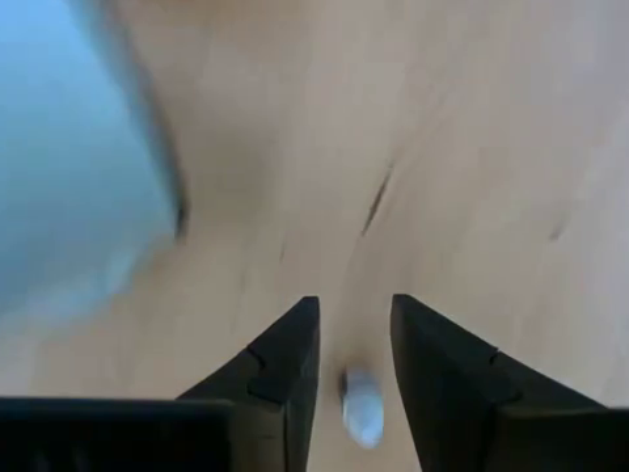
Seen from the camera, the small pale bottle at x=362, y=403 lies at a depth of 21.9 centimeters.
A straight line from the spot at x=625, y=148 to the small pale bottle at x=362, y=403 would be 19.8 centimeters long.
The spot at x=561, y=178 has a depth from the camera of 23.1 centimeters.
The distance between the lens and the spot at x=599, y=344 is 23.1 centimeters.
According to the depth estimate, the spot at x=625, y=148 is 23.3 centimeters from the camera.
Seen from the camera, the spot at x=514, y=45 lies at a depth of 23.0 centimeters.
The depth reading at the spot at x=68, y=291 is 21.3 centimeters.
